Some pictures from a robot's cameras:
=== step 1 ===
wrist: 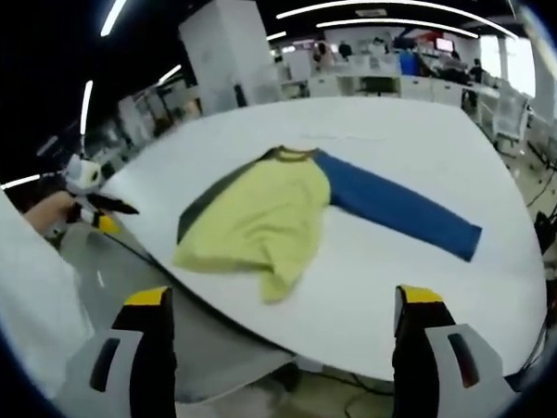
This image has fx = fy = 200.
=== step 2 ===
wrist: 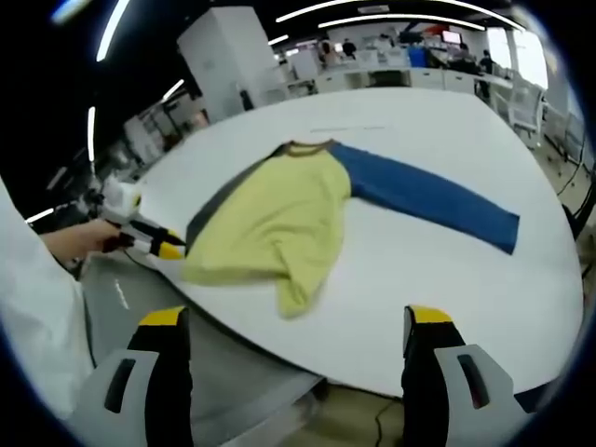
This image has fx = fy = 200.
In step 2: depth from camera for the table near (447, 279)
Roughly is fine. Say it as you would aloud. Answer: seventeen centimetres
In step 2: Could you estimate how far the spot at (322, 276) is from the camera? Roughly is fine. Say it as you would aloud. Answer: twenty-three centimetres
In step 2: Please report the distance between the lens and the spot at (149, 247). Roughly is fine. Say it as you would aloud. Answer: twenty-eight centimetres
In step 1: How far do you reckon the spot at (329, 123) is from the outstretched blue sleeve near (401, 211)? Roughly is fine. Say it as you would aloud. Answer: fifty-one centimetres
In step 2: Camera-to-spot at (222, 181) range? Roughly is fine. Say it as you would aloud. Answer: fifty-five centimetres
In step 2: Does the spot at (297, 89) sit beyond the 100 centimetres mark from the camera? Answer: yes
